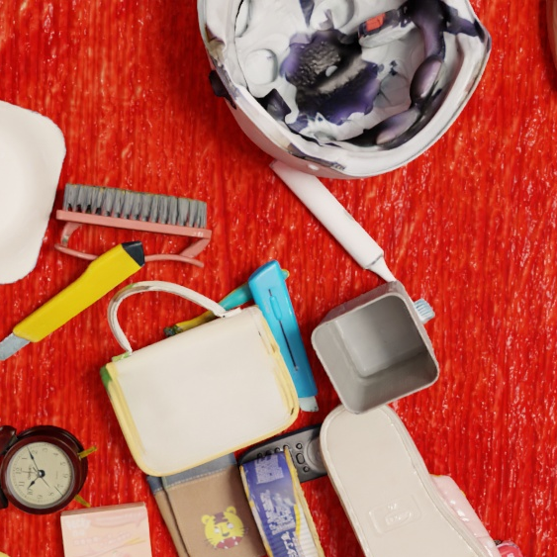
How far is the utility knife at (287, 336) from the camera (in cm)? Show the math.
Edges: (264, 264), (305, 411)
True size across the view ≈ 14.7 cm
Size in pixels = √((305 − 264)² + (411 − 264)²) = 153 px
Focal length ≈ 910 px
Distance from the camera = focal length × true size ÷ size in pixels = 910 × 14.7 ÷ 153 = 87.4 cm
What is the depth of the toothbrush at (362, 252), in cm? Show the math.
Edges: (281, 162), (426, 322)
True size across the view ≈ 21.1 cm
Size in pixels = √((426 − 281)² + (322 − 162)²) = 216 px
Distance from the camera = focal length × true size ÷ size in pixels = 910 × 21.1 ÷ 216 = 88.9 cm
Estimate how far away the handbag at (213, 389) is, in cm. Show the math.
Edges: (139, 282), (210, 461)
True size across the view ≈ 18.1 cm
Size in pixels = √((210 − 139)² + (461 − 282)²) = 193 px
Distance from the camera = focal length × true size ÷ size in pixels = 910 × 18.1 ÷ 193 = 85.3 cm
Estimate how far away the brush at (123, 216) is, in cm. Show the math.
Edges: (56, 218), (211, 236)
True size across the view ≈ 14.7 cm
Size in pixels = √((211 − 56)² + (236 − 218)²) = 156 px
Distance from the camera = focal length × true size ÷ size in pixels = 910 × 14.7 ÷ 156 = 85.8 cm
